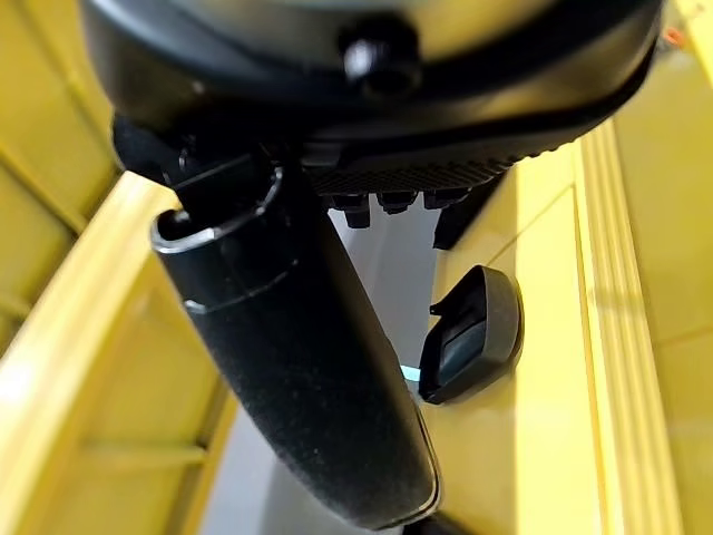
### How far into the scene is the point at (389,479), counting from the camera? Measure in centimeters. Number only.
8.0

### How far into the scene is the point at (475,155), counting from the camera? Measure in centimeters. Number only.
6.4

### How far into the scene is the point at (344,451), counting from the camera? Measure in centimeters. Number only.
7.3

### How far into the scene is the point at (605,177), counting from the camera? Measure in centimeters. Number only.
37.8

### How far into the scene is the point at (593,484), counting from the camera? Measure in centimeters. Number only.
23.9

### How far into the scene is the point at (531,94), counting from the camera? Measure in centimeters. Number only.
5.2

